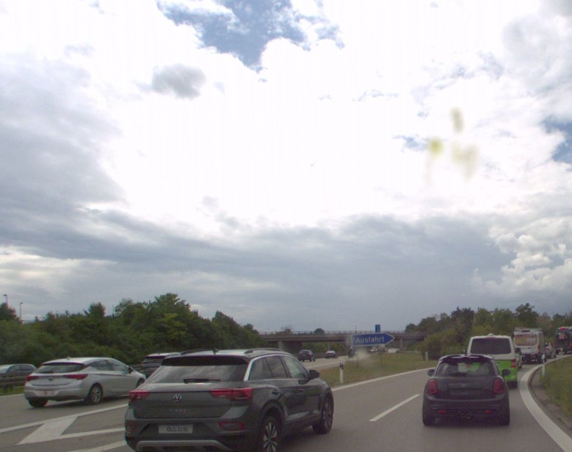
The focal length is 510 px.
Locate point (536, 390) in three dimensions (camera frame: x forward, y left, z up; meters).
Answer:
(15.74, -8.54, -5.39)

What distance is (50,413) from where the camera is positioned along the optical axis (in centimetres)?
1520

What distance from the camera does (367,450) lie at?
715cm

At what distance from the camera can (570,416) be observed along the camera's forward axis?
31.5 feet

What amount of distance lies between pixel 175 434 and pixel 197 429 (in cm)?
23

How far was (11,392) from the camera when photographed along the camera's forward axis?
49.3ft

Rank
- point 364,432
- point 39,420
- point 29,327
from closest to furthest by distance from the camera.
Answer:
point 364,432
point 39,420
point 29,327

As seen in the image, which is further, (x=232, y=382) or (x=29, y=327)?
(x=29, y=327)

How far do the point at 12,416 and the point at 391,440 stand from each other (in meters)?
11.2

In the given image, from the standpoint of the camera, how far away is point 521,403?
11.9m

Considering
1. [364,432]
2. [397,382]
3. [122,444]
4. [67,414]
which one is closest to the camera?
[122,444]

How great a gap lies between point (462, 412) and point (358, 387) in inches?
417

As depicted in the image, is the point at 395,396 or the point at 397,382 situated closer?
the point at 395,396

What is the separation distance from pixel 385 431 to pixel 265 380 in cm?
297

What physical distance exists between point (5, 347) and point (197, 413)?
189ft

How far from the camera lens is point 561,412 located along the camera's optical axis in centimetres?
1038

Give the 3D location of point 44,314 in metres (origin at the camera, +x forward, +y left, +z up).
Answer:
(71.54, 27.20, -11.17)

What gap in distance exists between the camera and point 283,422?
729cm

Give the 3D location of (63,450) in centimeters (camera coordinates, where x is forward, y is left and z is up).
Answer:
(911, 346, -358)

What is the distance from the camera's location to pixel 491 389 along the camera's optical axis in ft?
28.7

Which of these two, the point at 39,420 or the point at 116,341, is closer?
the point at 39,420

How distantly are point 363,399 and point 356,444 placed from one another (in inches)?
296

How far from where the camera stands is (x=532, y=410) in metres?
10.5
